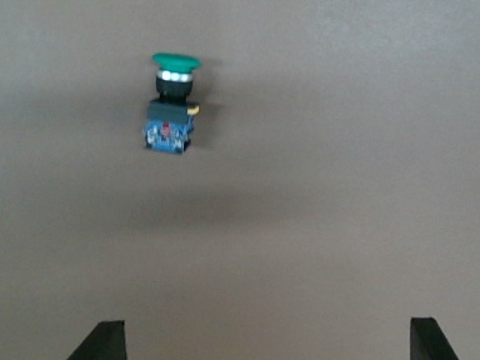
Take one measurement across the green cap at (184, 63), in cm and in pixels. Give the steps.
True span ≈ 3.4 cm
Edges: (156, 62), (200, 65)
Span in pixels = √((200 - 156)² + (65 - 62)²) = 44 px
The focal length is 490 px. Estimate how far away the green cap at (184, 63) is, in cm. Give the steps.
Depth = focal length · true span / span in pixels = 490 · 3.4 / 44 = 37.9 cm
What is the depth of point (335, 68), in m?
0.407
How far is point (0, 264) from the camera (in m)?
0.443
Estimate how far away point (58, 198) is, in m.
0.431
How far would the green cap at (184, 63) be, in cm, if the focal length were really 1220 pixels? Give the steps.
Depth = focal length · true span / span in pixels = 1220 · 3.4 / 44 = 94.3 cm
